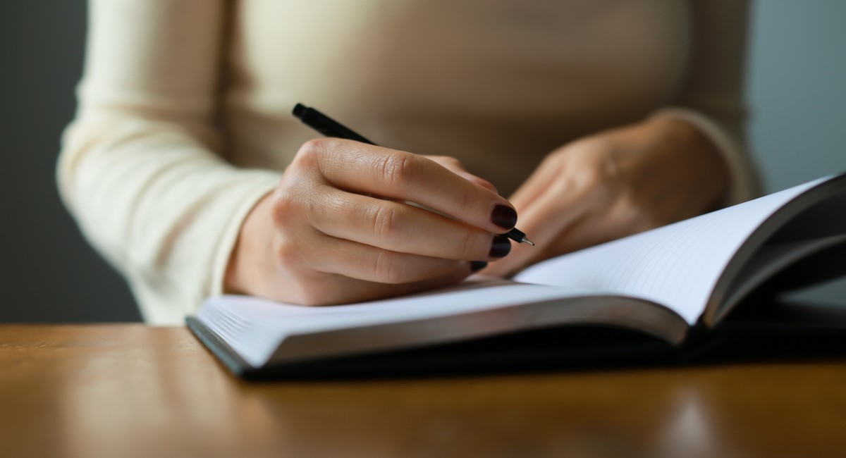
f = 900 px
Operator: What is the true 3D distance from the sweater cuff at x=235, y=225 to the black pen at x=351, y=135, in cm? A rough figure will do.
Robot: 10 cm
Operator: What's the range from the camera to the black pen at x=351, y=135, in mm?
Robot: 384 mm
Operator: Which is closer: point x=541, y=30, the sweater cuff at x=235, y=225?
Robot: the sweater cuff at x=235, y=225
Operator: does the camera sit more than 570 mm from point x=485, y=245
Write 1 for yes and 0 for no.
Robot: 0
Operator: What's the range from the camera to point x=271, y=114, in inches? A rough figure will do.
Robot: 24 in
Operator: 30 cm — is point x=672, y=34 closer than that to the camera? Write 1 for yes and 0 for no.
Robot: 0
